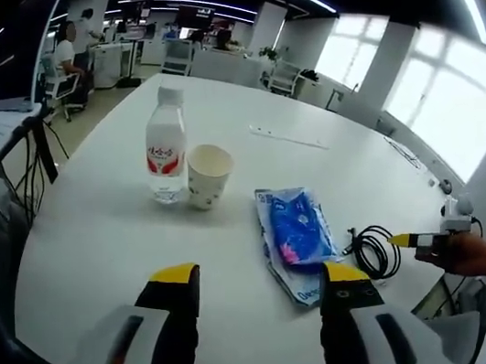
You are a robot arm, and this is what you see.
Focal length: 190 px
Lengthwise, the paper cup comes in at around 10cm.
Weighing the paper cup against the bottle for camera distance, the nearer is the bottle.
